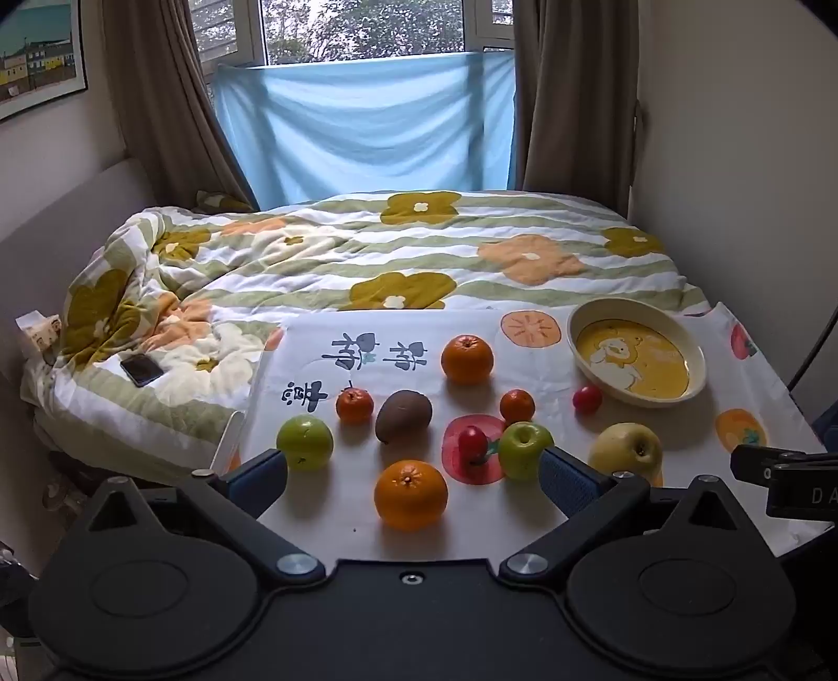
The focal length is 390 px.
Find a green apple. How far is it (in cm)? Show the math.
Position in the image: (522, 443)
Edge pixels: (509, 476), (535, 423)
Apparent size = √((535 - 509)² + (476 - 423)²) = 59 px
Actual size ≈ 5.3 cm
Distance = focal length × actual size / apparent size = 390 × 5.3 / 59 = 35.0 cm
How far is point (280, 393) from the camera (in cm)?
44.5
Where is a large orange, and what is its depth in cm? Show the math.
Position in the image: (411, 493)
Edge pixels: (376, 508), (444, 479)
Apparent size = √((444 - 376)² + (508 - 479)²) = 74 px
Actual size ≈ 6.0 cm
Distance = focal length × actual size / apparent size = 390 × 6.0 / 74 = 31.6 cm
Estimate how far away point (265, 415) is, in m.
0.420
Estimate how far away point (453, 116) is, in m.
1.431
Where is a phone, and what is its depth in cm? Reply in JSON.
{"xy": [141, 367], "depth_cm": 77.8}
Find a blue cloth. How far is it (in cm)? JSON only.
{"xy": [429, 121], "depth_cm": 144.8}
